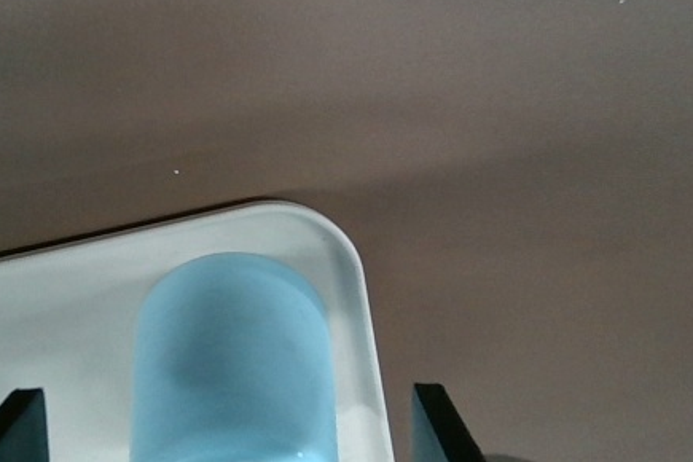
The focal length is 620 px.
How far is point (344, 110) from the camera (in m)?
0.218
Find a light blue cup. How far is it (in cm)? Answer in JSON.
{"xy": [231, 400], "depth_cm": 16.5}
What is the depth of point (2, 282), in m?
0.226
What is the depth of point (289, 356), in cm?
18.7
